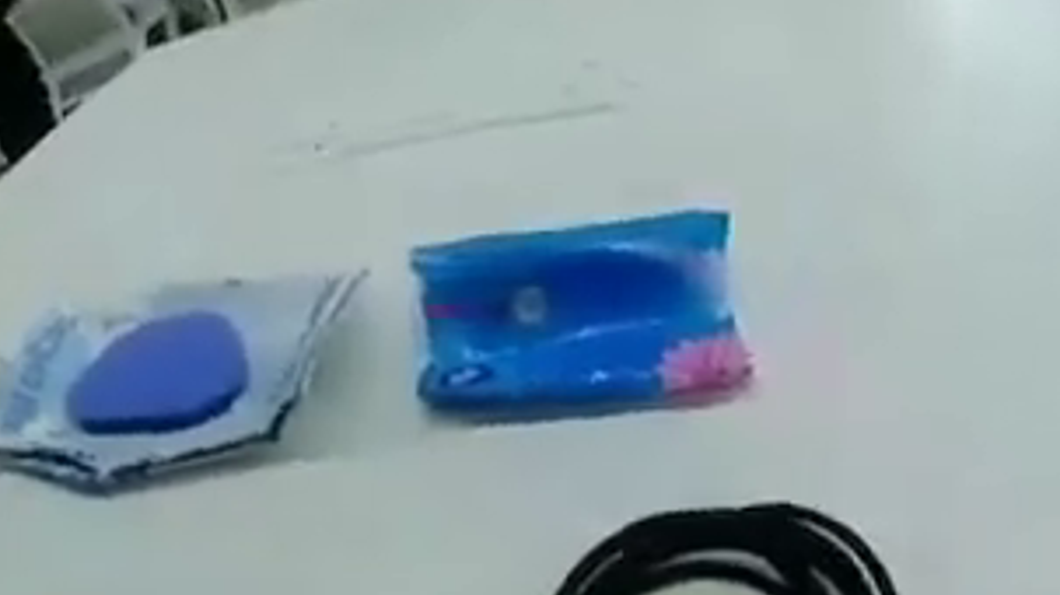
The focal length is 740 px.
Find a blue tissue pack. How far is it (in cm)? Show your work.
Position in the image: (589, 316)
Edge pixels: (428, 334), (724, 301)
Span in the image = √((724 − 428)² + (334 − 301)²) = 298 px
Physical span ≈ 11.8 cm
Depth = focal length × physical span / span in the image = 740 × 11.8 / 298 = 29.3 cm
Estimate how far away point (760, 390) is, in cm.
26.3
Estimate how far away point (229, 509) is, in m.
0.284
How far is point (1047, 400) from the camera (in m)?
0.217
